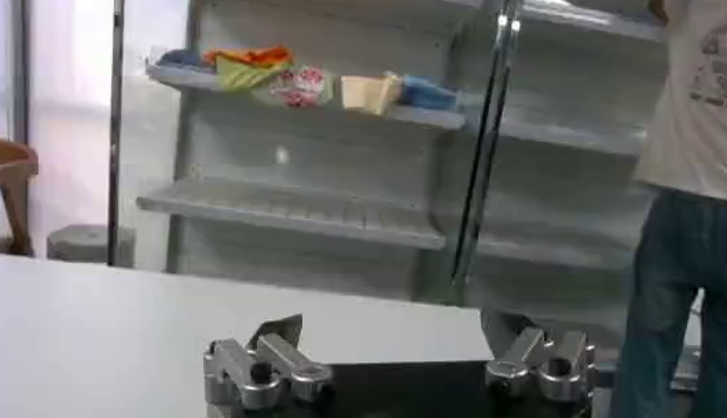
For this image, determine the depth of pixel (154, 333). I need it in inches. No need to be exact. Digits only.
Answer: 19
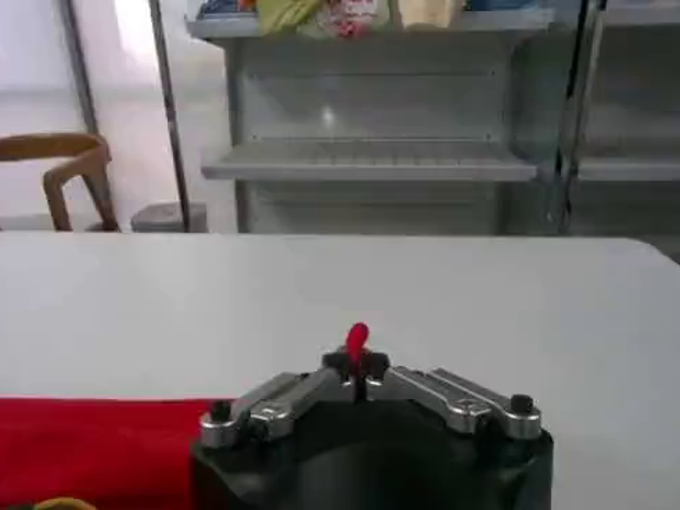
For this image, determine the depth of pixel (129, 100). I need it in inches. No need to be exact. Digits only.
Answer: 73
